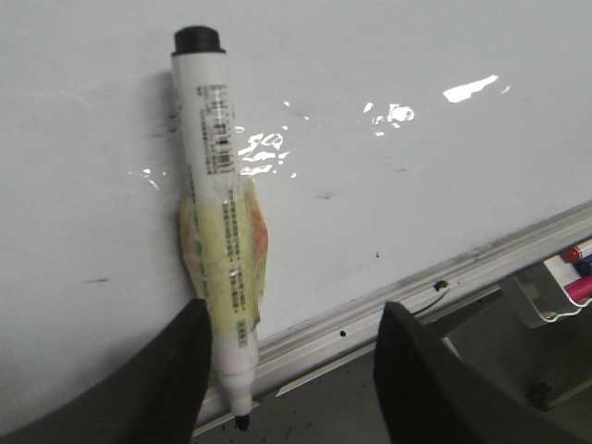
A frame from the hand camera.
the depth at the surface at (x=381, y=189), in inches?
Along the camera's viewing axis, the surface at (x=381, y=189) is 7.6 inches out.
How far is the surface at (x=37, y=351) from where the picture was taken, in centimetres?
The estimated depth of the surface at (x=37, y=351) from the camera is 14.8 centimetres.
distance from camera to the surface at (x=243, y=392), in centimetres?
The depth of the surface at (x=243, y=392) is 16.1 centimetres.
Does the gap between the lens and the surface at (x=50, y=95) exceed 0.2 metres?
no
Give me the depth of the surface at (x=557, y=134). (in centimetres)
Along the camera's viewing axis, the surface at (x=557, y=134) is 23.5 centimetres out.
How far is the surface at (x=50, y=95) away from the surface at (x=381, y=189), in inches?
As the crow flies, the surface at (x=50, y=95) to the surface at (x=381, y=189) is 5.0 inches.
